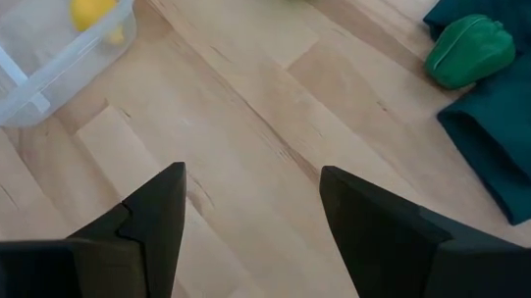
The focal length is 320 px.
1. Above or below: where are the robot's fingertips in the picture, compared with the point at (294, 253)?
above
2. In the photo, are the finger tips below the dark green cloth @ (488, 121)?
yes
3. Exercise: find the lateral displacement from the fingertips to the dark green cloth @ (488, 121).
0.183 m right
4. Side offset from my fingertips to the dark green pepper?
0.179 m right
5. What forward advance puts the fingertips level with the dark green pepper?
around 0.147 m
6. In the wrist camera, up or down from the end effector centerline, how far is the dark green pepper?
0.022 m up
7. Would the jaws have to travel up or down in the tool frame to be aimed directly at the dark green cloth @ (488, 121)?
down
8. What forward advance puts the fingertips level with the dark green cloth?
around 0.121 m
